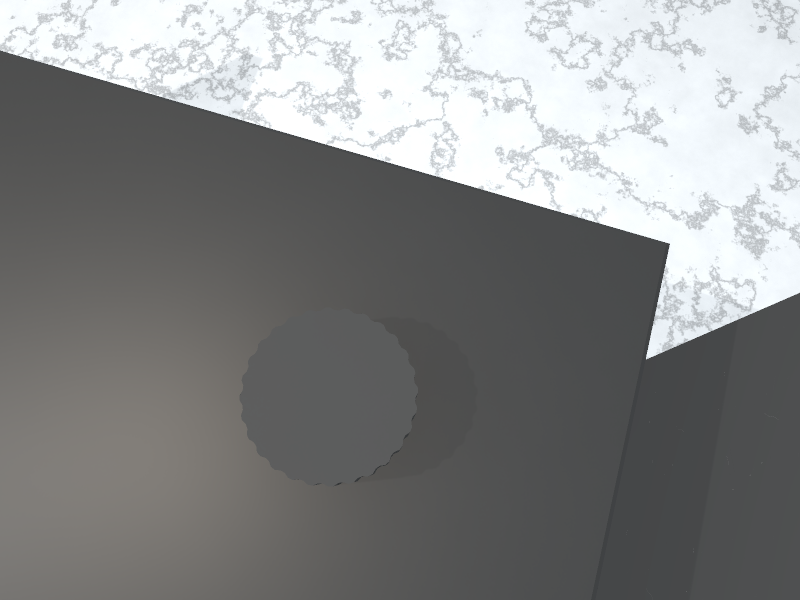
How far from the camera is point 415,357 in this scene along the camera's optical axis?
0.223m

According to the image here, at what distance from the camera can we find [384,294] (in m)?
0.229

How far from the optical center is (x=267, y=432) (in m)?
0.192

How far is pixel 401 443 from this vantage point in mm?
191

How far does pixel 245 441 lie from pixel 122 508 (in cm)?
4.4

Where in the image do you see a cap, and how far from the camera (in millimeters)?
(329,397), 195 millimeters

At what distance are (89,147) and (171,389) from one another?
0.328ft

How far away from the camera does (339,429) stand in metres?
0.192

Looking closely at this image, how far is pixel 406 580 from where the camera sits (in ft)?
0.671

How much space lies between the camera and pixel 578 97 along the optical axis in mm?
1130

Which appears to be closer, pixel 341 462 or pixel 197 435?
pixel 341 462

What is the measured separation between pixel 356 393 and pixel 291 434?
2.3cm

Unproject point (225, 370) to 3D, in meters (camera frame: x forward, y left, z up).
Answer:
(0.221, 0.061, -0.024)

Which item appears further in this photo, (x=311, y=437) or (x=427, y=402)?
(x=427, y=402)

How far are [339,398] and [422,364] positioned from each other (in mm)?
39

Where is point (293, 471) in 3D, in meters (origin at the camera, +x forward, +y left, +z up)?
(0.189, 0.032, -0.051)

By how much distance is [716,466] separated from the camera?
11.46 inches

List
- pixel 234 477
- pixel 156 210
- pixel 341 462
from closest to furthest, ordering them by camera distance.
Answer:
1. pixel 341 462
2. pixel 234 477
3. pixel 156 210
